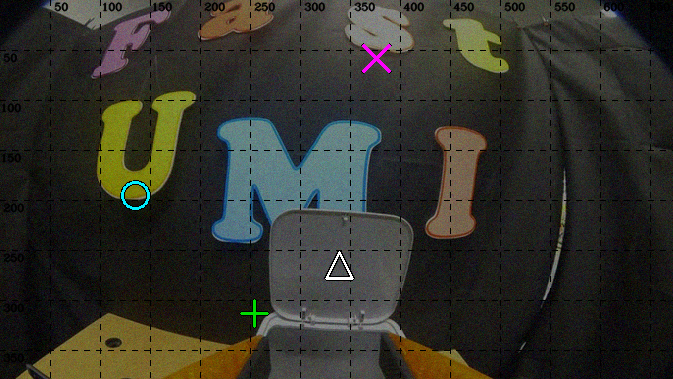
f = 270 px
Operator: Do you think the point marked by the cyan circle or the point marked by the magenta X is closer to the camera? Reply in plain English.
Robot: Going with the point marked by the cyan circle.
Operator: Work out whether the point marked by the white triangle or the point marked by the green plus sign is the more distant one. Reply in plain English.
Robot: The more distant is the point marked by the green plus sign.
